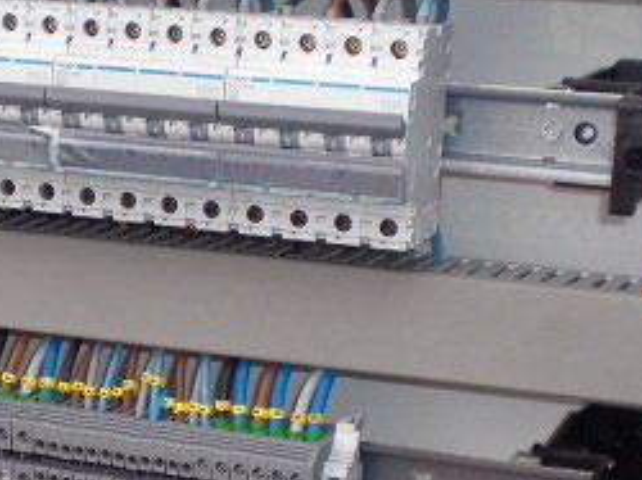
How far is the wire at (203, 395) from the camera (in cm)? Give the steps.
Opposite edges: (206, 356), (202, 426)
True span ≈ 2.9 cm
Span in the image = √((206 - 202)² + (426 - 356)²) = 70 px
Focal length ≈ 1800 px
Distance = focal length × true span / span in the image = 1800 × 2.9 / 70 = 74.6 cm
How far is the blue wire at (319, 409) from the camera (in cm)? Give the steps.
Opposite edges: (327, 370), (313, 440)
True span ≈ 2.9 cm
Span in the image = √((327 - 313)² + (440 - 370)²) = 71 px
Distance = focal length × true span / span in the image = 1800 × 2.9 / 71 = 73.5 cm
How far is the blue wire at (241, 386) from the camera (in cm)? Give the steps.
Opposite edges: (242, 360), (238, 419)
True span ≈ 2.4 cm
Span in the image = √((242 - 238)² + (419 - 360)²) = 59 px
Distance = focal length × true span / span in the image = 1800 × 2.4 / 59 = 73.2 cm
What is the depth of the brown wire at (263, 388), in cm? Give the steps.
Opposite edges: (269, 363), (255, 420)
True span ≈ 2.4 cm
Span in the image = √((269 - 255)² + (420 - 363)²) = 59 px
Distance = focal length × true span / span in the image = 1800 × 2.4 / 59 = 73.2 cm
